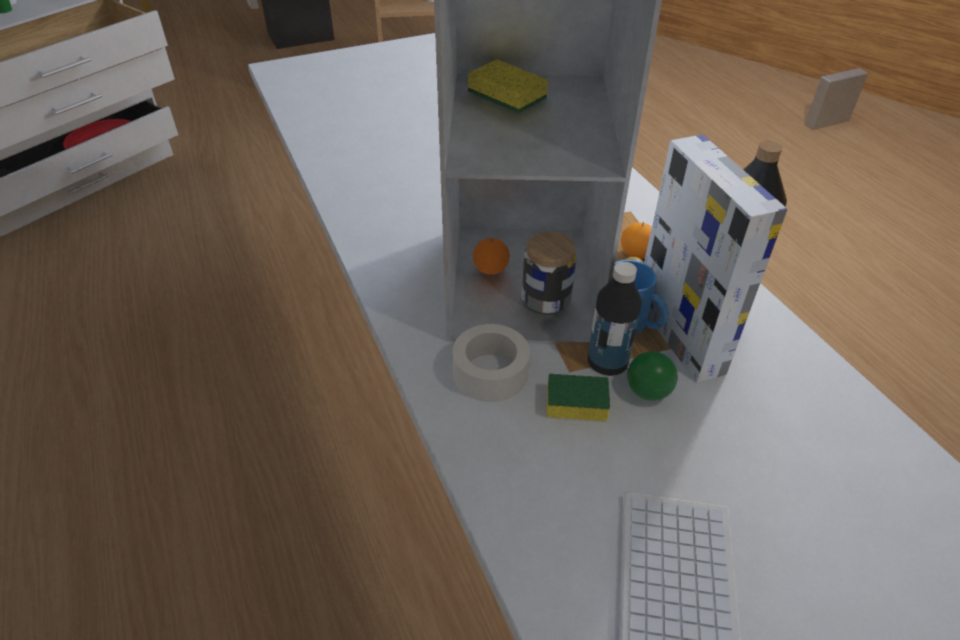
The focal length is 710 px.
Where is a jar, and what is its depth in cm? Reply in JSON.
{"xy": [548, 272], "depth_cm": 109.1}
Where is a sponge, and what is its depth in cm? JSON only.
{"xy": [507, 85], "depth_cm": 102.3}
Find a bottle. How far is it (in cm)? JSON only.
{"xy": [615, 322], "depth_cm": 99.2}
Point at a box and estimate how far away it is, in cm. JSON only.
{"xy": [708, 253], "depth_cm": 95.2}
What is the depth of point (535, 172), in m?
0.911
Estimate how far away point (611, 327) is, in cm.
100.0
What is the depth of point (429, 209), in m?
1.378
